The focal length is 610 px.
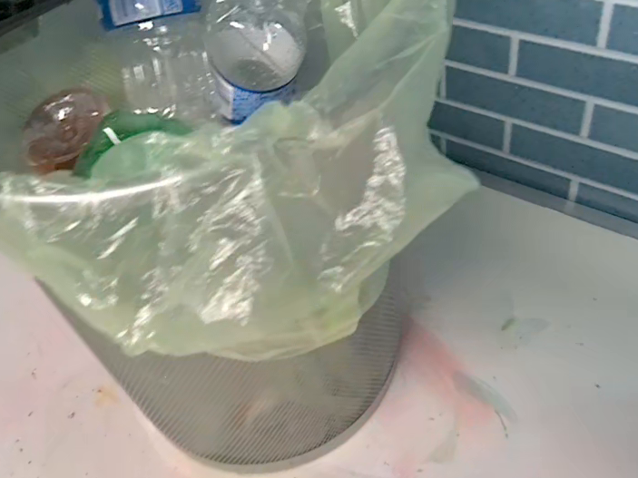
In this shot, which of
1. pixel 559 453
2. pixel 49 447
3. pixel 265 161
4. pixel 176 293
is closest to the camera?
pixel 265 161

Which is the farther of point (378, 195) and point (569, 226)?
point (569, 226)

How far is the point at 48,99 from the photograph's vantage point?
36.9 cm

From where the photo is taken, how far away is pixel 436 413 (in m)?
0.450

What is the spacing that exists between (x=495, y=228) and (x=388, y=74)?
13.06 inches

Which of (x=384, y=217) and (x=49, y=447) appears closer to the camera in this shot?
(x=384, y=217)

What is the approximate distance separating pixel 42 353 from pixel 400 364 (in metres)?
0.306

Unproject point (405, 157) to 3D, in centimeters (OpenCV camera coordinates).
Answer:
(3.4, -3.2, 25.3)

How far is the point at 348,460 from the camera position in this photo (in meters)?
0.436

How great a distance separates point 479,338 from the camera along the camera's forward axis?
1.582 feet

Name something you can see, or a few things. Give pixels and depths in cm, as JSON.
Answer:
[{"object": "bag", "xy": [320, 234], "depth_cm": 24.6}]

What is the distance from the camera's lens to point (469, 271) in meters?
0.521

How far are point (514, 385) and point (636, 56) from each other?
0.236 metres

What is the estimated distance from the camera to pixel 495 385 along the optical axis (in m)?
0.458

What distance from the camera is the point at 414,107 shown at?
0.829 feet

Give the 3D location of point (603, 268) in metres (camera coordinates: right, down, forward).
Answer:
(0.220, 0.020, 0.507)

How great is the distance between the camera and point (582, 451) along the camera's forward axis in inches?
16.66

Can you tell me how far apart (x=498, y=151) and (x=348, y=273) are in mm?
376
